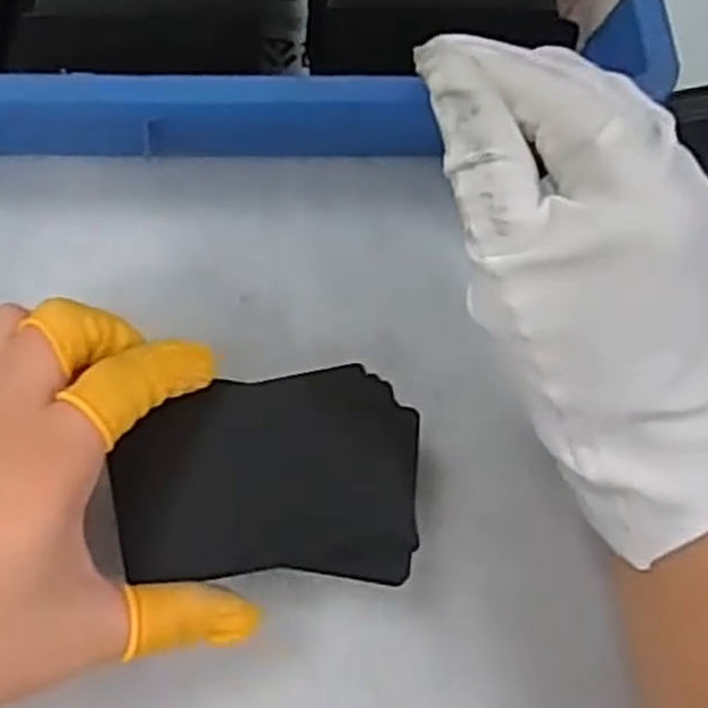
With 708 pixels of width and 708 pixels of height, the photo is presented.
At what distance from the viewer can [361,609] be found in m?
0.30

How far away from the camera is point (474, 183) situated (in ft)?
0.77

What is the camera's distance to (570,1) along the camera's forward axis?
1.171 ft

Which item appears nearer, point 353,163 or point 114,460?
point 114,460

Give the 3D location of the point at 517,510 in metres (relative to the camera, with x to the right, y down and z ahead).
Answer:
(0.054, 0.053, 0.320)

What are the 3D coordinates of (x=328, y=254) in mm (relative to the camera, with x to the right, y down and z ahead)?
(-12, -41, 344)

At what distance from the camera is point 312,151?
0.36m

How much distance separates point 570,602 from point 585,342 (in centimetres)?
11.0

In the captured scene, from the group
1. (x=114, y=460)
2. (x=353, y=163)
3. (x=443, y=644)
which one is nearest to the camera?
(x=114, y=460)

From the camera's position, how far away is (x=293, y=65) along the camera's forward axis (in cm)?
35.9

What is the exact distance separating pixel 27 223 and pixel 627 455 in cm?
22.9

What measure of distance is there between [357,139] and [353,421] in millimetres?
134

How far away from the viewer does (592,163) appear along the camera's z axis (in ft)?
0.75

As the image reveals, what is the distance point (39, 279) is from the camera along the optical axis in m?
0.32

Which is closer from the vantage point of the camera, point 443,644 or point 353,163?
point 443,644

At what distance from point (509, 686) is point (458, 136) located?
0.18m

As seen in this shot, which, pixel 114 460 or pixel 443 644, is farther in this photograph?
pixel 443 644

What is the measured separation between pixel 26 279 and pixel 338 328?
122 millimetres

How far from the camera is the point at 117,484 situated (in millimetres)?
257

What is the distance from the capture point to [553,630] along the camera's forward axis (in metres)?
0.31

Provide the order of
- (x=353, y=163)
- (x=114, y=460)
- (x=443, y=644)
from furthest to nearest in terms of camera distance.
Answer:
(x=353, y=163) > (x=443, y=644) > (x=114, y=460)

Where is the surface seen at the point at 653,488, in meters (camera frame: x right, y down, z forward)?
(0.079, 0.035, 0.254)

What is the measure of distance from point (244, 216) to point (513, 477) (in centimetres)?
14.1
